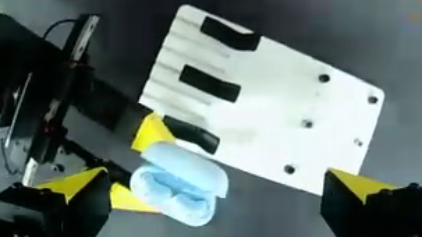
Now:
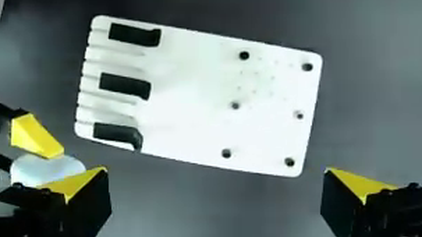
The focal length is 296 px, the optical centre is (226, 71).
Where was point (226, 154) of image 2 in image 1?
[289, 170]
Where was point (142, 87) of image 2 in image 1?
[230, 89]
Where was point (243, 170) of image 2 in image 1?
[301, 189]
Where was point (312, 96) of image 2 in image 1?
[371, 128]
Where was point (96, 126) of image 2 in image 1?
[164, 119]
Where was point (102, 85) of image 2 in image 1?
[182, 78]
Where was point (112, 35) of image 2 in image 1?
[204, 29]
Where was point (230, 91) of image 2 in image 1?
[305, 109]
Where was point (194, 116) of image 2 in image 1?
[266, 127]
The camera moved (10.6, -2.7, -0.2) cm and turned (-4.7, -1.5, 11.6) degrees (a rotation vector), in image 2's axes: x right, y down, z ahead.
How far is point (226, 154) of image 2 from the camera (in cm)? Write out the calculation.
In image 1: (289, 170)
Lens distortion: too large to triangulate
Depth by eye ≈ 34.6 cm
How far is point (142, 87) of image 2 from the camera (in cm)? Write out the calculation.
In image 1: (230, 89)
Lens distortion: small
Without the rotation = (230, 89) rotated by (4.7, 1.5, -11.6) degrees = (239, 63)
Parallax in x = 239 − 142 = 97 px
Pixels from centre = 239 − 226 = 13 px
Depth = (focal length × move right − pixels from centre × move ahead) / parallax = (296 × 10.6 − 13 × (-0.2)) / 97 = (3137.6 − (-2.6)) / 97 = 3140.2 / 97 = 32.4 cm
